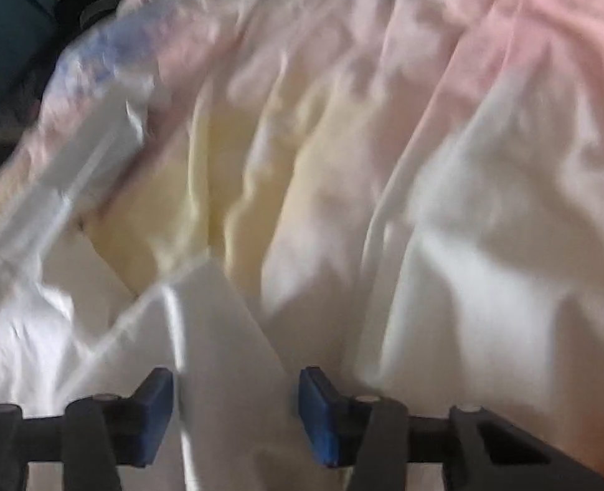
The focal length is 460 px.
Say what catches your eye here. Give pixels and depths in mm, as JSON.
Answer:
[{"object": "pastel bedspread", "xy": [525, 116], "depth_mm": 176}]

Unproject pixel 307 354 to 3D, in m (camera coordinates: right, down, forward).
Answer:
(0.003, 0.042, 0.179)

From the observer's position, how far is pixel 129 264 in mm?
287

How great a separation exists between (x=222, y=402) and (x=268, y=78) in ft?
0.900

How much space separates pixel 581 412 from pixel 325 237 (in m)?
0.134

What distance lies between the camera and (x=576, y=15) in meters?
0.196

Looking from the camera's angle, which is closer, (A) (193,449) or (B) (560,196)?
(A) (193,449)

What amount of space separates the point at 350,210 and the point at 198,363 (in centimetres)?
10.2

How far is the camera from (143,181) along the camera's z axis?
1.144ft

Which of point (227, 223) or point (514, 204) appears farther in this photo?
point (227, 223)

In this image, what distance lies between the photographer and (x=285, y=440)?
0.432 feet

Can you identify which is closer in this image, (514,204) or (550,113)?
(514,204)

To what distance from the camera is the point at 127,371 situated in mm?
151

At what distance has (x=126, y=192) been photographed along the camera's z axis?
0.353m

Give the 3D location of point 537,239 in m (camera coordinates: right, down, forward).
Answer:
(0.075, -0.003, 0.134)

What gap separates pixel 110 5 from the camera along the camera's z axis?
3.542ft

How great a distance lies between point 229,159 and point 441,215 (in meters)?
0.180

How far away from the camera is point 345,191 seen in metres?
0.219
